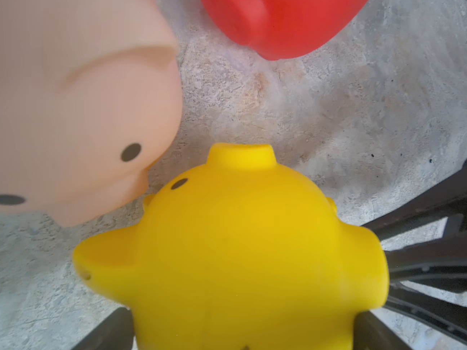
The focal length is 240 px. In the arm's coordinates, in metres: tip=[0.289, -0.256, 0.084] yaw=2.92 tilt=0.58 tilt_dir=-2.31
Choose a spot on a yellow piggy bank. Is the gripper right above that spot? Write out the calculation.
Yellow piggy bank: at (271, 324)
Where the gripper would land: (240, 314)
Offset right in the picture ≈ 0.004 m
Offset up in the picture ≈ 0.006 m (as if seen from straight overhead; perspective puts the point's pixel below the landing spot)
Picture right, in the arm's axes = (cos(yaw), sin(yaw)) = (cos(2.92), sin(2.92)) = (-0.976, 0.220)
Picture up, in the arm's axes = (-sin(yaw), cos(yaw)) = (-0.220, -0.976)
Move = offset right × picture right + offset up × picture up = 0.004 × (-0.976, 0.220) + 0.006 × (-0.220, -0.976) = (-0.005, -0.005) m
New position = tip + move = (0.289, -0.256) + (-0.005, -0.005) = (0.284, -0.261) m
Distance to move = √((-0.005)² + (-0.005)²) = 0.007 m
Lined up (within 0.02 m)? 0.007 < 0.02, so yes
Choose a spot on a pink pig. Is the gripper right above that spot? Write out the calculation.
Pink pig: at (43, 84)
Where the gripper would land: (240, 314)
Offset right in the picture ≈ -0.058 m
Offset up in the picture ≈ 0.072 m
Picture right, in the arm's axes = (cos(yaw), sin(yaw)) = (cos(2.92), sin(2.92)) = (-0.976, 0.220)
Picture up, in the arm's axes = (-sin(yaw), cos(yaw)) = (-0.220, -0.976)
Move = offset right × picture right + offset up × picture up = -0.058 × (-0.976, 0.220) + 0.072 × (-0.220, -0.976) = (0.041, -0.083) m
New position = tip + move = (0.289, -0.256) + (0.041, -0.083) = (0.330, -0.339) m
Distance to move = √(0.041² + (-0.083)²) = 0.093 m
Lined up (within 0.02 m)? 0.093 ≥ 0.02, so no
